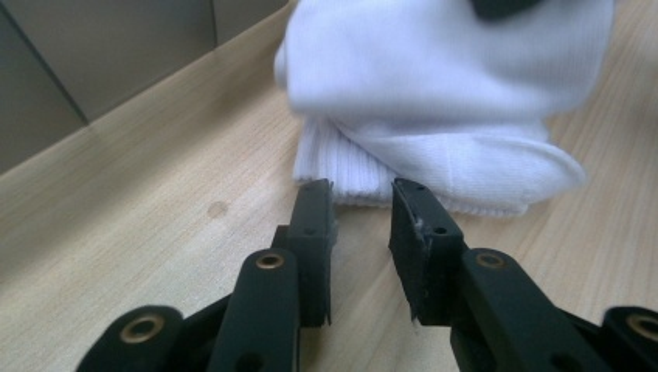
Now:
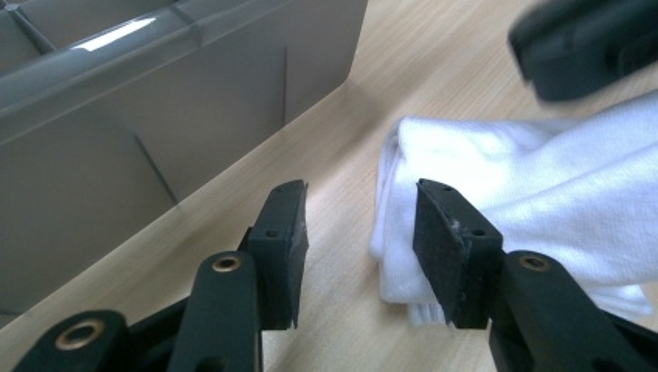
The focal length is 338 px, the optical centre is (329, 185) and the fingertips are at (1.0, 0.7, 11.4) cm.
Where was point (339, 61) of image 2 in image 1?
out of view
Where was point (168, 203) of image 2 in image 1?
[73, 117]
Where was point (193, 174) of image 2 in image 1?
[103, 84]
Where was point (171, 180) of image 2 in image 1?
[72, 88]
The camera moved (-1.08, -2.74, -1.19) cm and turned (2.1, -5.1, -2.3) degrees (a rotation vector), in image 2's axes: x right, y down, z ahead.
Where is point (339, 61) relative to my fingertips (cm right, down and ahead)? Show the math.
In image 1: out of view, so can't triangulate
Depth ≈ 15.8 cm
Right of the camera = (x − centre x) × depth / focal length = (339 − 329) × 15.8 / 338 = 0.5 cm
Down from the camera = (y − centre y) × depth / focal length = (61 − 185) × 15.8 / 338 = -5.8 cm
From the fingertips = (right, down, depth) − fingertips = (0.5, -5.8, 15.8) − (1.0, 0.7, 11.4) = (-0.5, -6.5, 4.4) cm
If I closed now, would that point be between the fingertips? no
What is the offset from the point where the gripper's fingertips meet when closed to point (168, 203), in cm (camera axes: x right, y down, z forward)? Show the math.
In image 1: (73, 117)
Lens distortion: small
With the camera's turn undone = (73, 117) rotated by (-2.1, 5.1, 2.3) degrees = (121, 124)
Parallax in y = 124 − 203 = -79 px
Pixels from centre = 124 − 185 = -61 px
Depth = (focal length × move down − pixels from centre × move ahead) / parallax = (338 × (-2.74) − (-61) × (-1.19)) / (-79) = (-926.12 − 72.59) / (-79) = -998.71 / (-79) = 12.6 cm
Right of the camera = (x − centre x) × depth / focal length = (168 − 329) × 12.6 / 338 = -6.0 cm
Down from the camera = (y − centre y) × depth / focal length = (203 − 185) × 12.6 / 338 = 0.7 cm
From the fingertips = (right, down, depth) − fingertips = (-6.0, 0.7, 12.6) − (1.0, 0.7, 11.4) = (-7.0, 0.0, 1.2) cm
If I closed now, would that point be between the fingertips? no
